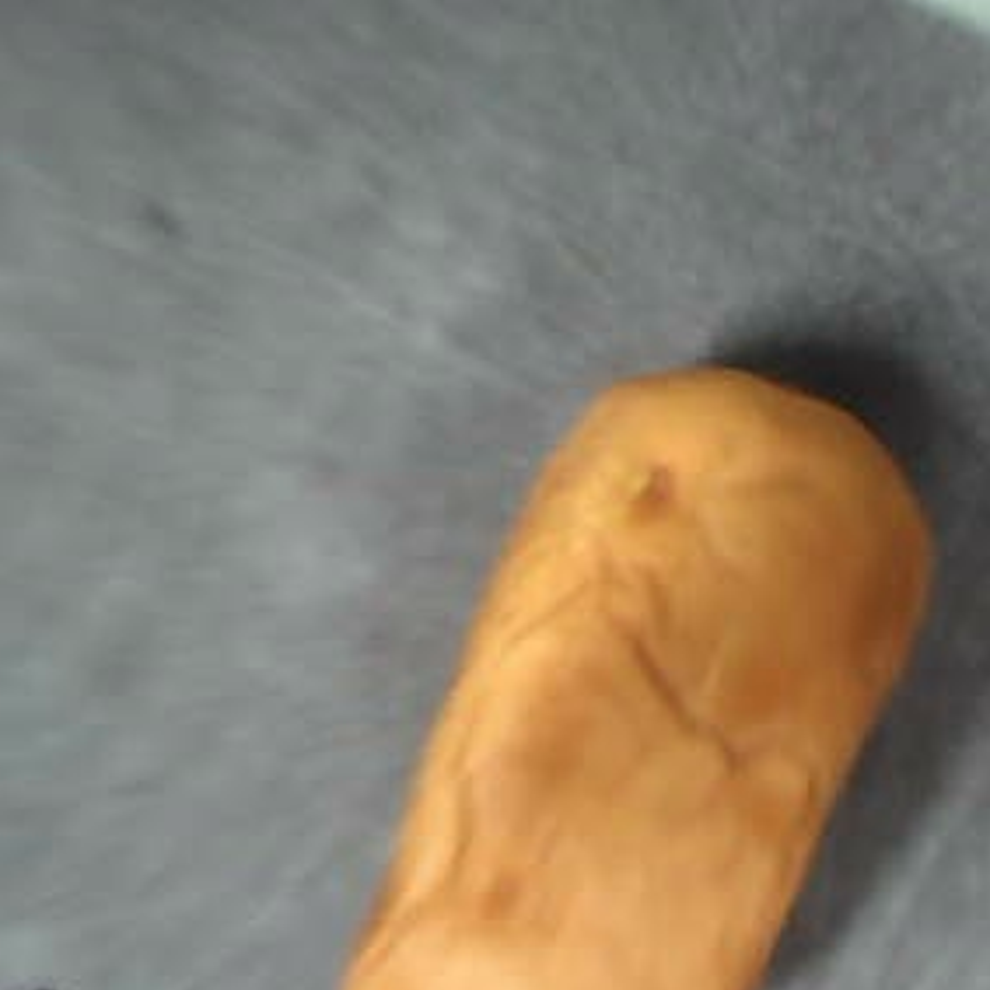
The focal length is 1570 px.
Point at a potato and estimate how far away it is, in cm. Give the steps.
Position in the image: (708, 596)
Edges: (456, 680), (813, 842)
Span in pixels = √((813 - 456)² + (842 - 680)²) = 392 px
Actual span ≈ 4.3 cm
Depth = focal length · actual span / span in pixels = 1570 · 4.3 / 392 = 17.2 cm
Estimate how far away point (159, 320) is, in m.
0.225
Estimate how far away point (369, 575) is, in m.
0.220
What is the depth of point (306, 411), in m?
0.221
